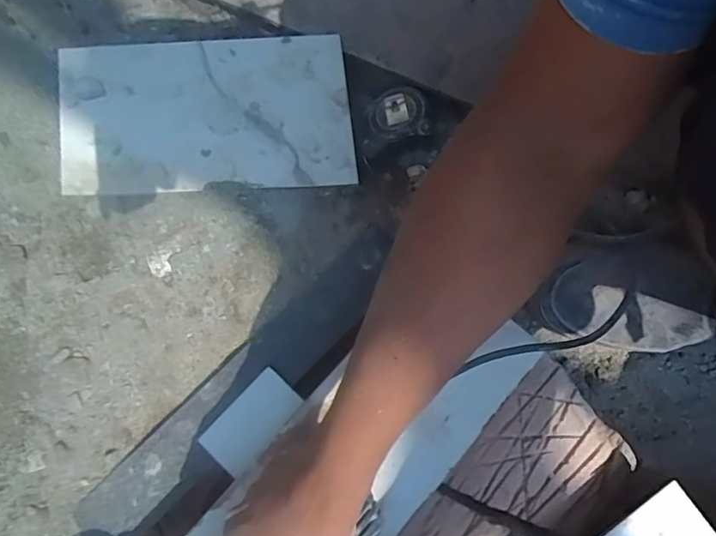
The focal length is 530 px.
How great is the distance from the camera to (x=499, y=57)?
56.1 centimetres

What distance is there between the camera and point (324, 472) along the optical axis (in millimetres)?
302

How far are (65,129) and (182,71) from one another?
128 millimetres

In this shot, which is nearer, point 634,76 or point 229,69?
point 634,76

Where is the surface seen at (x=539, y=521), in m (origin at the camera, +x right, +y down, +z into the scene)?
(0.143, 0.199, 0.419)

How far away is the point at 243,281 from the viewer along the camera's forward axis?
0.532m

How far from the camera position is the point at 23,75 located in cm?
55.4

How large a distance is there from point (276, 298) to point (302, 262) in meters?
0.042

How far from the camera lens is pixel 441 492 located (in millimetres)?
417

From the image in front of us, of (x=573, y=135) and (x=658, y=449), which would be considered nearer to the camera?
(x=573, y=135)

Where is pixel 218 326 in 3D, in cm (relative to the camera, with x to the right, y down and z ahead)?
(-13.7, 5.7, 53.4)

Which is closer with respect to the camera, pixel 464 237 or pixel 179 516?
pixel 464 237

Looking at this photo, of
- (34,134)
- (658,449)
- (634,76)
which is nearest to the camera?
(634,76)

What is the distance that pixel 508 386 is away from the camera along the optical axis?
42.8 centimetres

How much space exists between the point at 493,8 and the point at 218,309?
44.3 centimetres

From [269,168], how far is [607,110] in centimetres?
35.9

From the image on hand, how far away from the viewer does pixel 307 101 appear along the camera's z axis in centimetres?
55.6

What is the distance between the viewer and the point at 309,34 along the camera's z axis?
22.53 inches

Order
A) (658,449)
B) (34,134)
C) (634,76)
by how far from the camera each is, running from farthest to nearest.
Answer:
(34,134)
(658,449)
(634,76)

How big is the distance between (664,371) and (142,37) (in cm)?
67.8

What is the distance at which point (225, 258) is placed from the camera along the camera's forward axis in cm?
53.5

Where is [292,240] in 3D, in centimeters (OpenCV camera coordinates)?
(-6.5, -2.8, 53.5)

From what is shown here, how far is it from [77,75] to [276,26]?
21.4 centimetres
